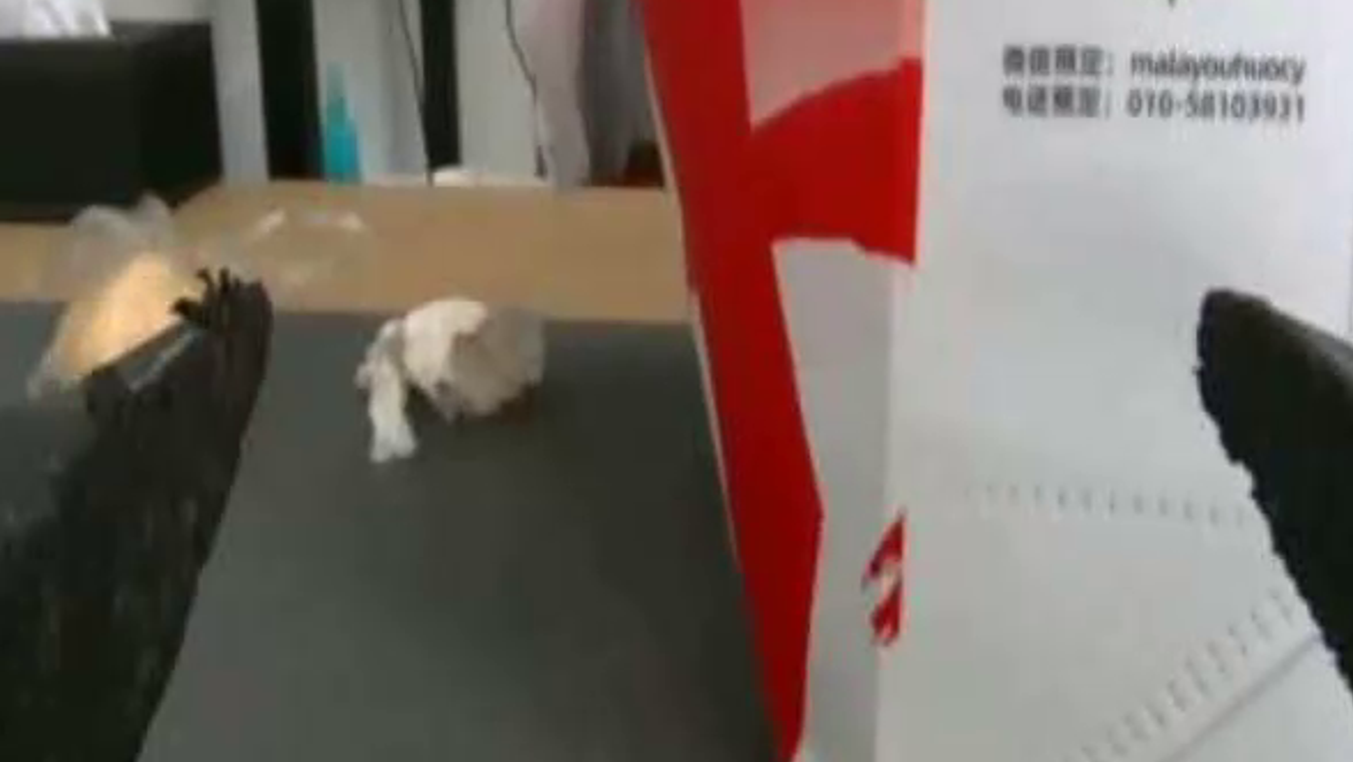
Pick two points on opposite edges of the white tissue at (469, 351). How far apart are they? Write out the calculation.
Real span ≈ 8.0 cm
Edges: (369, 403), (536, 317)
Span in pixels = √((536 - 369)² + (403 - 317)²) = 188 px
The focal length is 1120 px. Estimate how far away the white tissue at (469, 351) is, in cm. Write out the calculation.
Depth = focal length × real span / span in pixels = 1120 × 8.0 / 188 = 47.7 cm
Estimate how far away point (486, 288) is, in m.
0.66
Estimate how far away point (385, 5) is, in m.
1.41
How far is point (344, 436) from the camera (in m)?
0.50
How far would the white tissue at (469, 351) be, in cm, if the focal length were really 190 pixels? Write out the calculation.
Depth = focal length × real span / span in pixels = 190 × 8.0 / 188 = 8.1 cm
